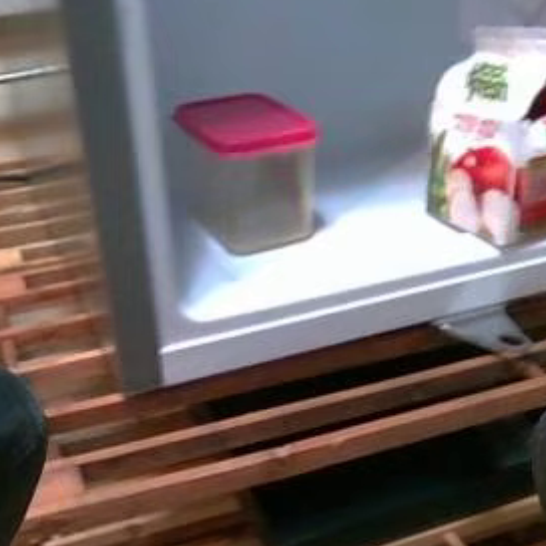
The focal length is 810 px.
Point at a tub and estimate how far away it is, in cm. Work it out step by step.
Pixel: (245, 171)
Opposite edges: (186, 184), (313, 162)
Size in pixels = √((313 - 186)² + (184 - 162)²) = 129 px
Actual size ≈ 7.4 cm
Depth = focal length × actual size / size in pixels = 810 × 7.4 / 129 = 46.5 cm
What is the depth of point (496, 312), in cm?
44.9
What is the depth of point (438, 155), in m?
0.462
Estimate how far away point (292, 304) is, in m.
0.413
